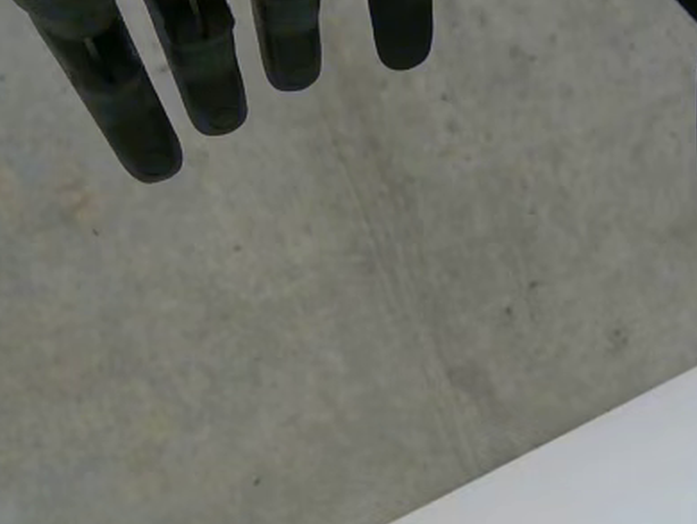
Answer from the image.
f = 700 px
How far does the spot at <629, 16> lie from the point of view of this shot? 0.77 meters
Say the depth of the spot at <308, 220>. 0.70 meters
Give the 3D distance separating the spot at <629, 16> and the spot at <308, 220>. 0.42 meters
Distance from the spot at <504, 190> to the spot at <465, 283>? 0.11 meters
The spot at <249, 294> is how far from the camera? 0.69 meters
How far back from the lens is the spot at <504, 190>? 0.74 meters
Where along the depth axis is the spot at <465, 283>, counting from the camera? 0.73 meters
